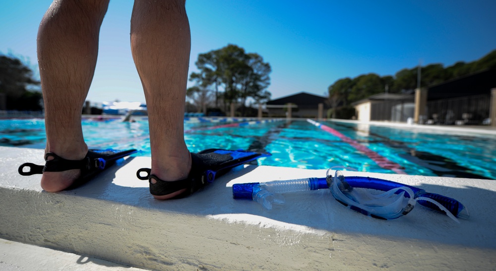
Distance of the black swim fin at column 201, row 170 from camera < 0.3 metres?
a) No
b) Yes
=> a
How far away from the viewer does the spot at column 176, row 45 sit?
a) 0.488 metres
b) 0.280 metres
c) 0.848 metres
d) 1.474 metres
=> a
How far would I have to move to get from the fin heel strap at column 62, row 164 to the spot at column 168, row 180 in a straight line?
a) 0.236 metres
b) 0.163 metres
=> a
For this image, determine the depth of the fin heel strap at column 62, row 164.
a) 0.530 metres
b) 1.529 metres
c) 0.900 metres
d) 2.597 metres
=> a
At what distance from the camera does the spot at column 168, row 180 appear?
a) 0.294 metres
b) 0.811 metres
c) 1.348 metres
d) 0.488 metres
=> d
